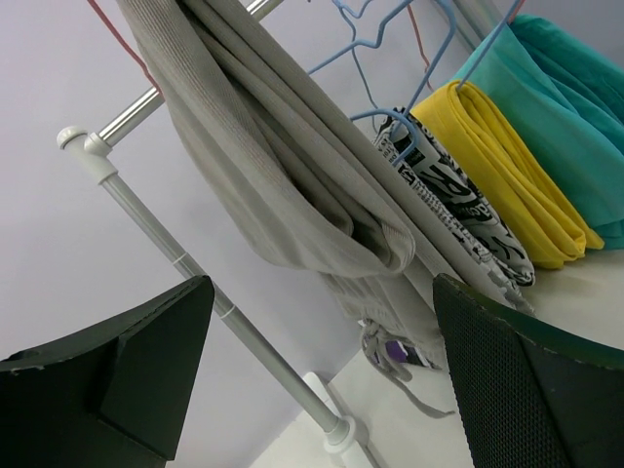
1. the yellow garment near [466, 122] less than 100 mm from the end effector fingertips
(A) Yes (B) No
(B) No
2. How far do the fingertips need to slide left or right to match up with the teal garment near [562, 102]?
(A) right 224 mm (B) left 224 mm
(A) right 224 mm
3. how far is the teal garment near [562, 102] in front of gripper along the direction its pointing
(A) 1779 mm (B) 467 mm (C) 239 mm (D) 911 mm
(C) 239 mm
